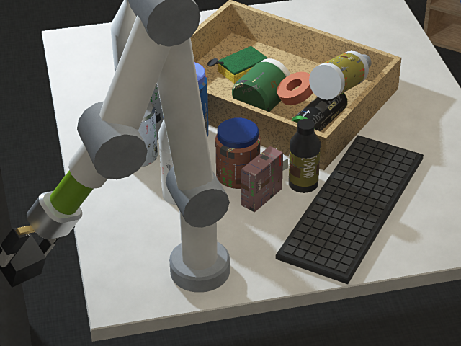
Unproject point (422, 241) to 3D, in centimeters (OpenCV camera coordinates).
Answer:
(32.5, 11.6, 188.3)

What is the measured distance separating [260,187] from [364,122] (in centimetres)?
31.2

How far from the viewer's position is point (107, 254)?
186.6cm

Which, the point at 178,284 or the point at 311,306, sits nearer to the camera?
the point at 178,284

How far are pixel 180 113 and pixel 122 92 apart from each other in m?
0.122

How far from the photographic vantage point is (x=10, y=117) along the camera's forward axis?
365.2 cm

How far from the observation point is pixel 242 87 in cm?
210.5

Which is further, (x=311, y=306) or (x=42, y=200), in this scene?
(x=311, y=306)

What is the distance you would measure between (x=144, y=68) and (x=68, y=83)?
2.610 ft

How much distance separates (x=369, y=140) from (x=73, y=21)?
2.247 metres

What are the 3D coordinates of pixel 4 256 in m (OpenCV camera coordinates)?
(-0.328, 0.122, 1.617)

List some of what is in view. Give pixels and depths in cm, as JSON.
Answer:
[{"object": "box", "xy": [261, 179], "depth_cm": 191.2}, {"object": "bottle", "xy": [304, 158], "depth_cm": 193.0}]

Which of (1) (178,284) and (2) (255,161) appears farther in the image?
(2) (255,161)

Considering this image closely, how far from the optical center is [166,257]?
6.100 ft

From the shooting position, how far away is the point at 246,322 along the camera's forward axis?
295.9cm

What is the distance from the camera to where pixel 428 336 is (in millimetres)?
2915

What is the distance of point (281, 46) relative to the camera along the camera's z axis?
2.316 meters

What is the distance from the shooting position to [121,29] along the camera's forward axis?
1945mm
